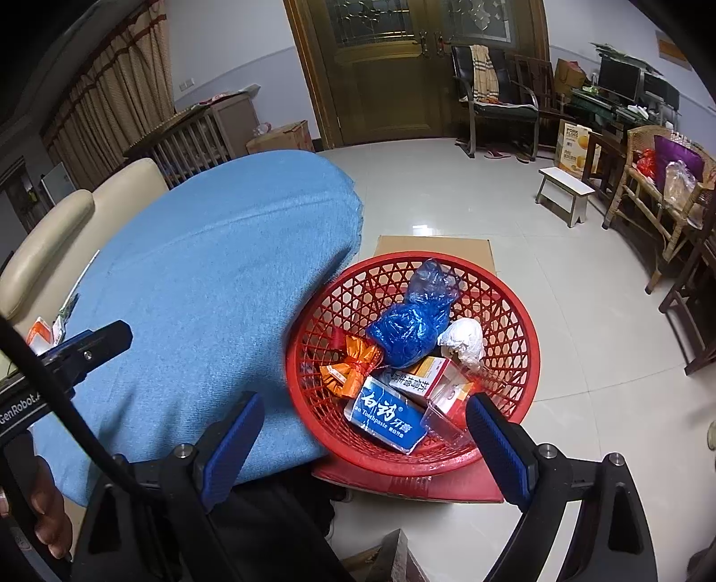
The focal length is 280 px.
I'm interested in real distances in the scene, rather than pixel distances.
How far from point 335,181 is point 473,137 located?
1.880 meters

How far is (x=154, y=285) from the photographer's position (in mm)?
321

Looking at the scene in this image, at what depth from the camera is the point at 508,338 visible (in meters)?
0.271

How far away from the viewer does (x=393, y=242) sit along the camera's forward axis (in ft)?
1.784

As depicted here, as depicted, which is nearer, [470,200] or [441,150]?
[470,200]

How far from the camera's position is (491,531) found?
1.627 ft

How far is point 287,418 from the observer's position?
0.260 metres

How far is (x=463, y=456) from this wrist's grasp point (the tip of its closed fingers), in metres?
0.115

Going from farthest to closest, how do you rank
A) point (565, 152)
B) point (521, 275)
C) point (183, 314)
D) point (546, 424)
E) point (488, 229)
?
point (565, 152), point (488, 229), point (521, 275), point (546, 424), point (183, 314)

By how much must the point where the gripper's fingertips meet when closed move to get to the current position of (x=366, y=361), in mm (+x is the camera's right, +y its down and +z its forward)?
(5, 15, 172)

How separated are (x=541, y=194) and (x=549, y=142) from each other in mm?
1167

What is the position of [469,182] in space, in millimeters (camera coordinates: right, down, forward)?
(694, -846, 1526)

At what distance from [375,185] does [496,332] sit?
162.9 cm

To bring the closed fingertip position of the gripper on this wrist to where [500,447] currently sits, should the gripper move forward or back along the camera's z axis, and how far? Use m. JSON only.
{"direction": "back", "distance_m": 0.055}

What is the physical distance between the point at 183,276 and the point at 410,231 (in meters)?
1.144

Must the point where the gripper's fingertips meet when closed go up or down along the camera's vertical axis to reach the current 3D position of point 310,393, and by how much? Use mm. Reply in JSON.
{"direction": "down", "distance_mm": 39}

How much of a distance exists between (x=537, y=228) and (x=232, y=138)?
224.4 centimetres

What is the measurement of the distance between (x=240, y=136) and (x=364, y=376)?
2.419m

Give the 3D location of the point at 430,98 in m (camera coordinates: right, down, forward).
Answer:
(0.624, -1.962, 1.873)

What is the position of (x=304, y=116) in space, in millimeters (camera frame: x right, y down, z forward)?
(-541, -1869, 2058)

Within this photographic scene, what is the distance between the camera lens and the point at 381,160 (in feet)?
6.393

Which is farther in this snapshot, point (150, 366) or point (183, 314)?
point (183, 314)

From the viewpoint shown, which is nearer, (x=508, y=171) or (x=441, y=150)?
(x=508, y=171)

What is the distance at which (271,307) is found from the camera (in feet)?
0.780

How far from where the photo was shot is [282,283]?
25.5 cm

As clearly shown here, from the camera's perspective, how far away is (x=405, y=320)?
0.953 ft

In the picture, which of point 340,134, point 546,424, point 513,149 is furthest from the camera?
point 340,134
